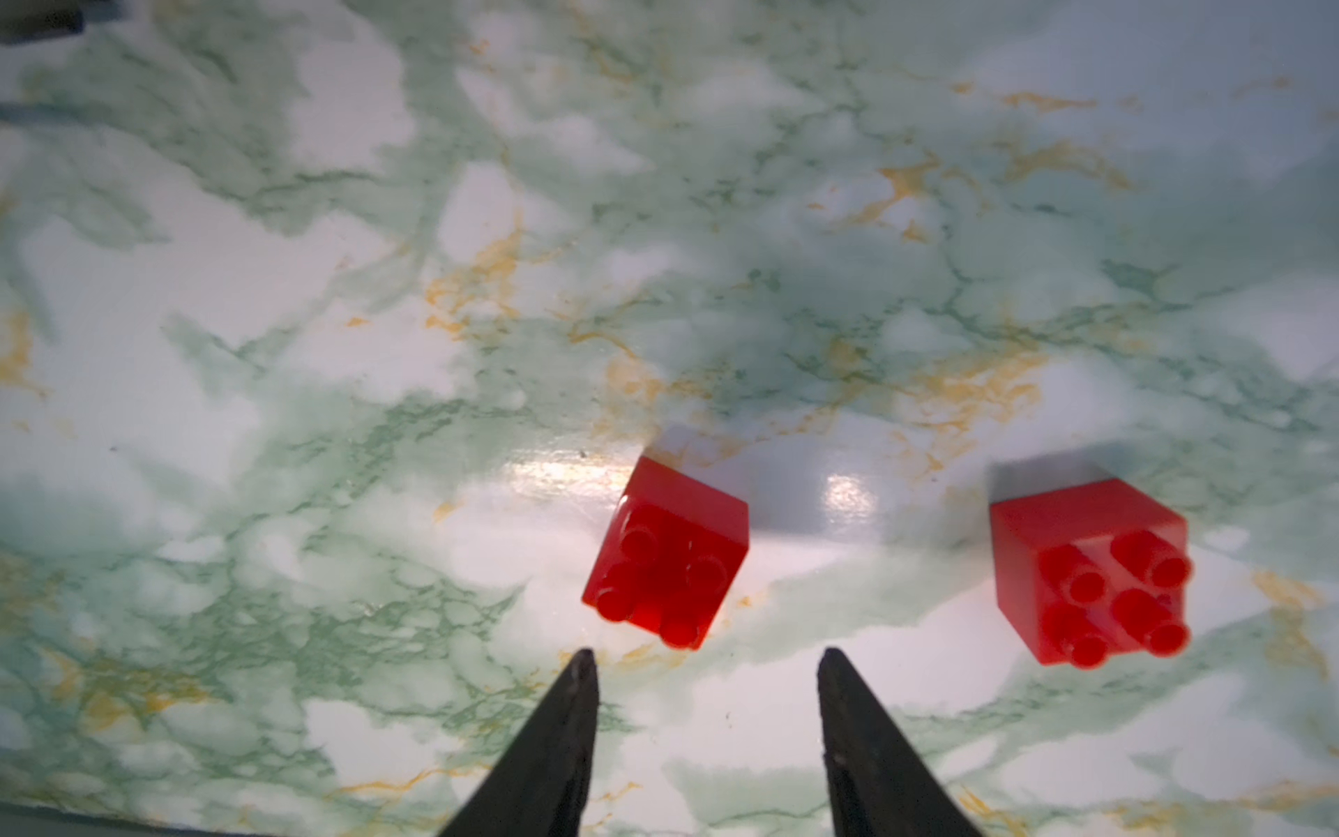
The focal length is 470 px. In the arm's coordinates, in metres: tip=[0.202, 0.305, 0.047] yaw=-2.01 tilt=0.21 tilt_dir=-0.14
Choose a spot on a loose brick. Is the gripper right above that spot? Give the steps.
Loose brick: at (667, 552)
Where the gripper would land: (701, 632)
Error right in the picture ≈ -0.008 m
Error up in the picture ≈ 0.017 m
Picture right, in the arm's axes = (cos(yaw), sin(yaw)) = (cos(-2.01), sin(-2.01)) = (-0.425, -0.905)
Picture up, in the arm's axes = (-sin(yaw), cos(yaw)) = (0.905, -0.425)
Move = error right * picture right + error up * picture up = -0.008 * (-0.425, -0.905) + 0.017 * (0.905, -0.425) = (0.019, 0.000) m
Target = tip + move = (0.202, 0.305) + (0.019, 0.000) = (0.221, 0.305) m
Length of the move = sqrt(0.019^2 + 0.000^2) = 0.019 m
Lined up (within 0.02 m)? 0.019 < 0.02, so yes
